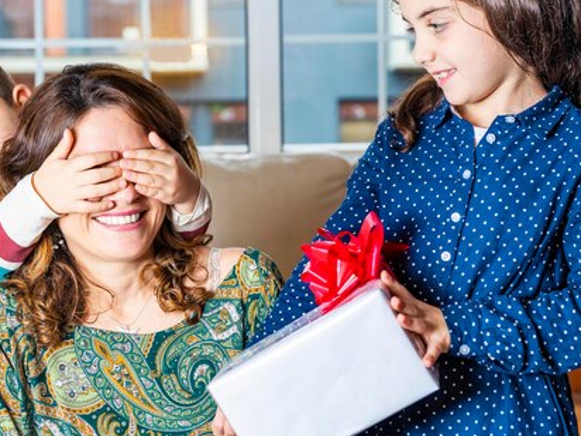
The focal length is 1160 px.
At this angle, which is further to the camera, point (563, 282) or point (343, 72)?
point (343, 72)

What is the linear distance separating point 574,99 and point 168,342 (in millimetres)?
642

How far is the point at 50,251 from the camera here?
1.63 meters

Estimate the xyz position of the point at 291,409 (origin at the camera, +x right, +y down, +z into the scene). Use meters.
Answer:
(0.00, 0.22, 1.31)

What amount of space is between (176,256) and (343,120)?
7.70 m

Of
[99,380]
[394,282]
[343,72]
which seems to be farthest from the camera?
[343,72]

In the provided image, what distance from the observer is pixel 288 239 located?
2676 mm

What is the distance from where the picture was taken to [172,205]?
1625 mm

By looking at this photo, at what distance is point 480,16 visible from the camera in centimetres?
145

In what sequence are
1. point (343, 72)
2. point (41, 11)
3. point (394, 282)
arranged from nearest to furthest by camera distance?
point (394, 282)
point (41, 11)
point (343, 72)

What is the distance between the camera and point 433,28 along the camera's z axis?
1.46m

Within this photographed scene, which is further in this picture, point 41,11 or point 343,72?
point 343,72

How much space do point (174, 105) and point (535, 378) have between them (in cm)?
62

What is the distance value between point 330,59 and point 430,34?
881cm

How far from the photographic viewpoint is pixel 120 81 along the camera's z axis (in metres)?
1.58

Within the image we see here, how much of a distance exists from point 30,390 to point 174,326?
0.21 m

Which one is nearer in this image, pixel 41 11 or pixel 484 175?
pixel 484 175

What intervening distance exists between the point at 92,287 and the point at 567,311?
2.14 ft

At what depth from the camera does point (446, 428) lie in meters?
1.51

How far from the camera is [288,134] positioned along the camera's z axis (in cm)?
695

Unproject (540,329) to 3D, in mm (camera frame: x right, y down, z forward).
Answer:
(296, 132, 1378)

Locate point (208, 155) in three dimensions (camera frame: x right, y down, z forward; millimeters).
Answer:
(-211, -158, 2944)

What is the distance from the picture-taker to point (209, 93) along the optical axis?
18.1ft
